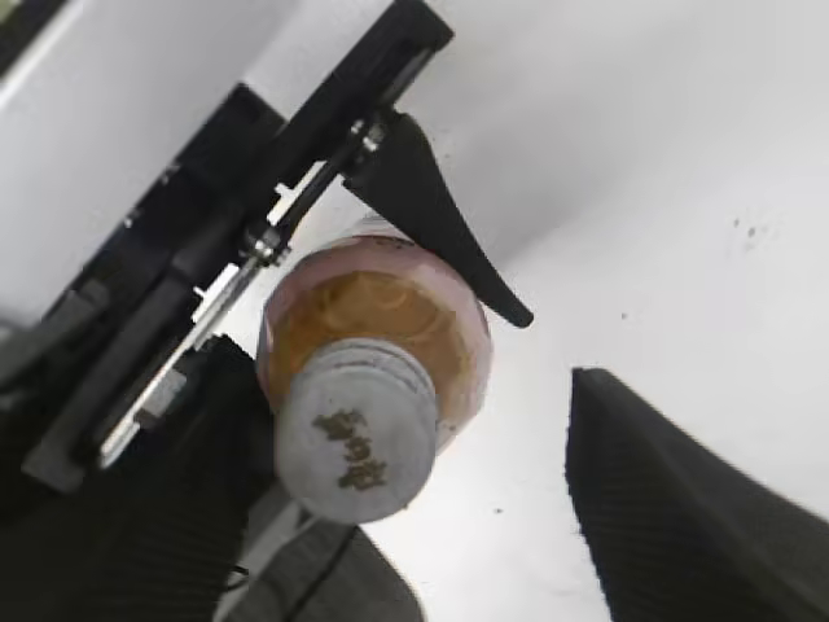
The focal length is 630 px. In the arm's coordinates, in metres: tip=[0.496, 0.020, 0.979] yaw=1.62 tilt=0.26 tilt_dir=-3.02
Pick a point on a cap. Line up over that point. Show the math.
Cap: at (356, 429)
Where the gripper would land: (411, 420)
Error right in the picture ≈ -0.010 m
Error up in the picture ≈ 0.002 m
Picture right, in the arm's axes = (cos(yaw), sin(yaw)) = (cos(1.62), sin(1.62)) = (-0.049, 0.999)
Picture up, in the arm's axes = (-sin(yaw), cos(yaw)) = (-0.999, -0.049)
Move = error right × picture right + error up × picture up = -0.010 × (-0.049, 0.999) + 0.002 × (-0.999, -0.049) = (-0.002, -0.010) m
Goal = tip + move = (0.496, 0.020) + (-0.002, -0.010) = (0.494, 0.010) m
Distance to move = √((-0.002)² + (-0.010)²) = 0.010 m
Lined up already (within 0.02 m)? 0.010 < 0.02, so yes
